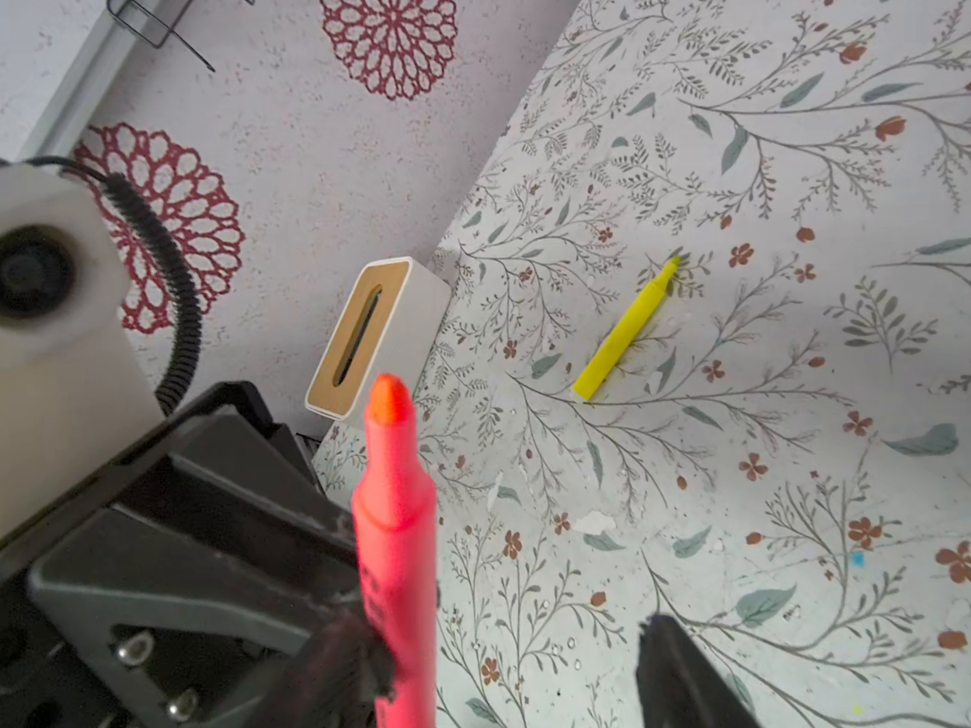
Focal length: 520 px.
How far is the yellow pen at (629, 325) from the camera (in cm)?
36.2
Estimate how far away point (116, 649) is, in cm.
11.8
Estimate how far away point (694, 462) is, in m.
0.31
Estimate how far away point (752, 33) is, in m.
0.43
